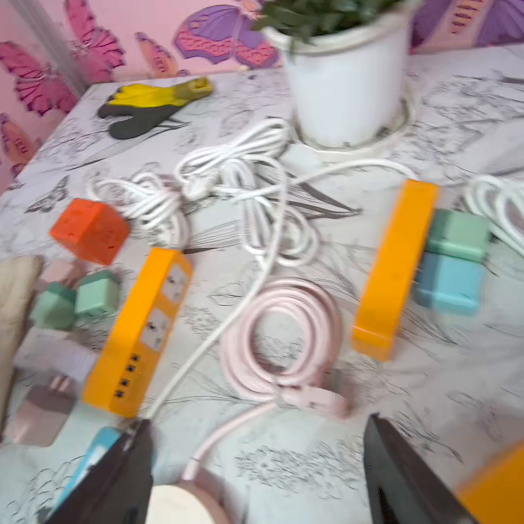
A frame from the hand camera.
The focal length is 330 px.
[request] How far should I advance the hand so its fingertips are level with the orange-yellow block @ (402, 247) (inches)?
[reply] Measured along the approach axis, the fingertips are short of the orange-yellow block @ (402, 247) by 7.6 inches.
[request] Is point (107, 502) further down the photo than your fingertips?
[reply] Yes.
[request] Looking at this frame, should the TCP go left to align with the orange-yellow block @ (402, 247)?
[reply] no
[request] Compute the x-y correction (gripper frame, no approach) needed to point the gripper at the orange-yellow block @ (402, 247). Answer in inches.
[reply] To center the orange-yellow block @ (402, 247) on the tool axis, the gripper moves 4.8 inches right and 1.4 inches down.
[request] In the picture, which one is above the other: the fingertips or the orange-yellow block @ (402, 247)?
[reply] In the picture, the orange-yellow block @ (402, 247) is above the fingertips.
